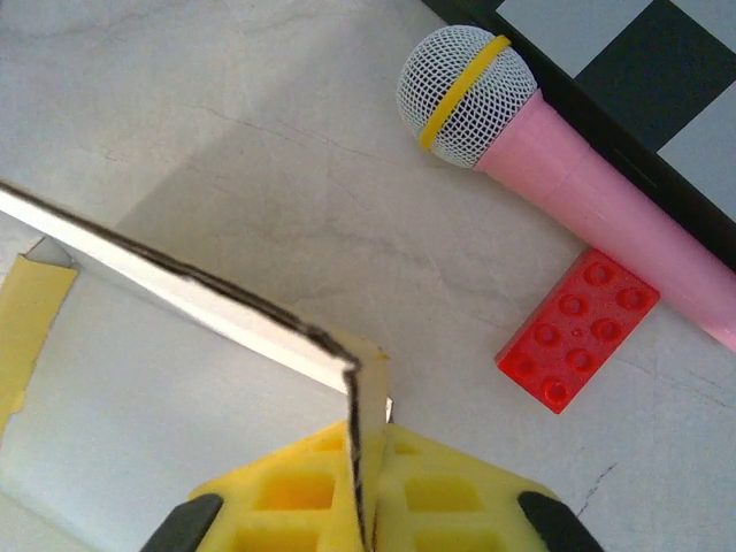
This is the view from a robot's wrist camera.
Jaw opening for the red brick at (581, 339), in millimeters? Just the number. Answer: 33
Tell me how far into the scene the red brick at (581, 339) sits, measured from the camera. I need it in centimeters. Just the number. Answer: 18.3
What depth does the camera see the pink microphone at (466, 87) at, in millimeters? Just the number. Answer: 162
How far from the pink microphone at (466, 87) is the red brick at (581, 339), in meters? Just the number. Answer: 0.109
